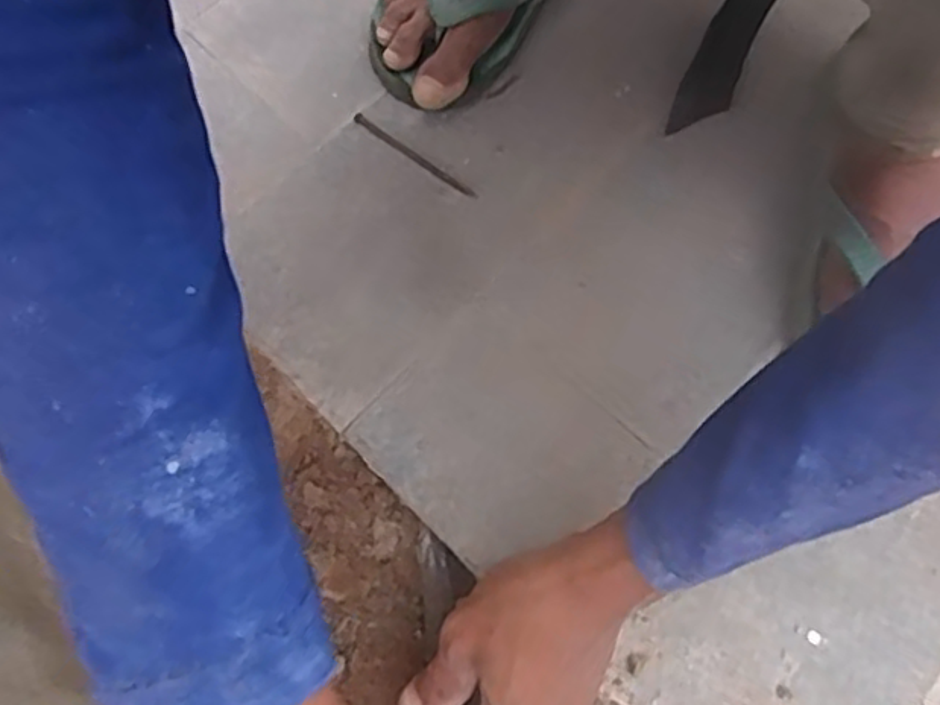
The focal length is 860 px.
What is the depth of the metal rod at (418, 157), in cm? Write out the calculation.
Edges: (354, 116), (474, 197)
True span ≈ 9.6 cm
Apparent span = √((474 - 354)² + (197 - 116)²) = 145 px
Depth = focal length × true span / apparent span = 860 × 9.6 / 145 = 56.9 cm
